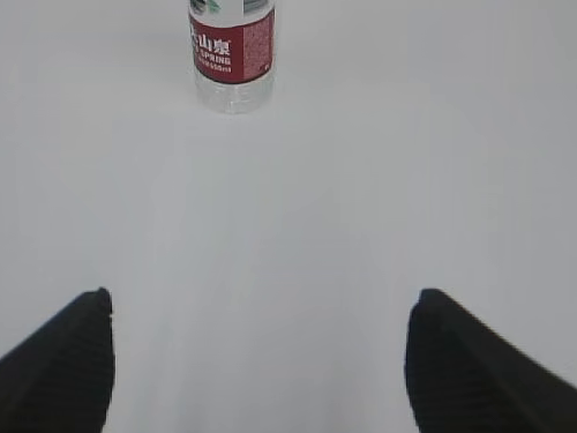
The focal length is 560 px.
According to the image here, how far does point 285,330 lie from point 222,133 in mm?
157

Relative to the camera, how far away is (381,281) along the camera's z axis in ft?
1.156

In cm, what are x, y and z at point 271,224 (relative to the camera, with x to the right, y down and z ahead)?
(-1.1, 0.5, 36.9)

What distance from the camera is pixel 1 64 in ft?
1.426

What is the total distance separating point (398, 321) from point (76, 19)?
0.360 meters

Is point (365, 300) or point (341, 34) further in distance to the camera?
point (341, 34)

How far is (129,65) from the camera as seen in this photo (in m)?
0.444

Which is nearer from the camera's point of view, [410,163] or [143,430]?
[143,430]

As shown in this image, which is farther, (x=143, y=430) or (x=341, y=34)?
(x=341, y=34)

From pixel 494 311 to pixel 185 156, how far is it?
22.4 centimetres

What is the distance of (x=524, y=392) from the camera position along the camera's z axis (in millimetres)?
80

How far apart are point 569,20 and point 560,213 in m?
0.217

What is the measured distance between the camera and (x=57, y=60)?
1.448ft

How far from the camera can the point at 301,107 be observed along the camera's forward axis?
43.0 centimetres

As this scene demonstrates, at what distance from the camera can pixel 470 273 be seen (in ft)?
1.180

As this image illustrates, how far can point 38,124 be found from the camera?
40.3cm

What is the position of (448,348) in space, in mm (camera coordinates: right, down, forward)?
(27, 22, 98)

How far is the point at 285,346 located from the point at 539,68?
1.041 feet

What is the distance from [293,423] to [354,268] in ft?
0.329

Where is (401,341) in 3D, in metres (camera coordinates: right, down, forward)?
(0.064, 0.071, 0.332)

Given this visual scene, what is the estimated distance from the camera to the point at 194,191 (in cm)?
38.0
